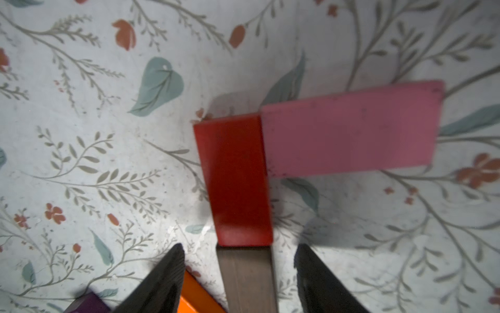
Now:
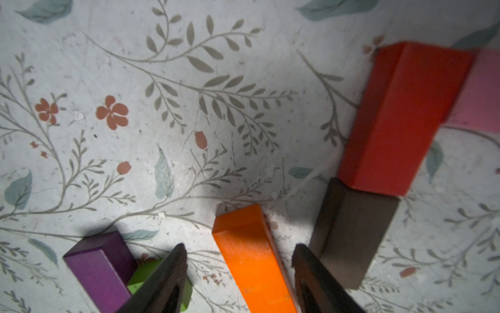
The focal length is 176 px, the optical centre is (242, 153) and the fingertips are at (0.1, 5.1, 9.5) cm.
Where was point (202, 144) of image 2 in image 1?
[115, 222]
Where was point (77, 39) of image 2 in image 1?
[16, 174]
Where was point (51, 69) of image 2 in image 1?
[12, 195]
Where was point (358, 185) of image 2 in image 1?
[227, 243]
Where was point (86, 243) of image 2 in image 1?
[74, 304]
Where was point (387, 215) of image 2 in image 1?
[265, 262]
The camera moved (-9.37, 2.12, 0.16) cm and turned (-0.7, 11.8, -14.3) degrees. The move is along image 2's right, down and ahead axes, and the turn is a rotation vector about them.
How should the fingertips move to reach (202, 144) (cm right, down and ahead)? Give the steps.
Same point in image 1: (115, 222)
Lens distortion: small
With the camera's turn undone = (115, 222) rotated by (0.7, -11.8, 14.3) degrees = (33, 188)
Shift in x = 33 - 202 = -169 px
Pixels from centre = 33 - 242 = -209 px
Depth = (focal length * move right - pixels from centre * move ahead) / shift = (176 * (-9.37) - (-209) * 0.16) / (-169) = (-1649.12 - (-33.44)) / (-169) = -1615.68 / (-169) = 9.6 cm
Right of the camera = (x - centre x) * depth / focal length = (202 - 242) * 9.6 / 176 = -2.2 cm
Down from the camera = (y - centre y) * depth / focal length = (144 - 153) * 9.6 / 176 = -0.5 cm
From the fingertips = (right, down, depth) - fingertips = (-2.2, -0.5, 9.6) - (0.1, 5.1, 9.5) = (-2.3, -5.6, 0.1) cm
Would the fingertips close on that exact spot? no
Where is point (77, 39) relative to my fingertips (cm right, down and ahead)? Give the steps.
Same point in image 1: (16, 174)
Lens distortion: small
With the camera's turn undone = (16, 174) rotated by (0.7, -11.8, 14.3) degrees = (-114, 95)
Shift in x = -114 - 77 = -191 px
Pixels from centre = -114 - 242 = -356 px
Depth = (focal length * move right - pixels from centre * move ahead) / shift = (176 * (-9.37) - (-356) * 0.16) / (-191) = (-1649.12 - (-56.96)) / (-191) = -1592.16 / (-191) = 8.3 cm
Right of the camera: about -7.9 cm
Down from the camera: about -5.1 cm
From the fingertips = (right, down, depth) - fingertips = (-7.9, -5.1, 8.3) - (0.1, 5.1, 9.5) = (-8.0, -10.2, -1.2) cm
Would the fingertips close on that exact spot? no
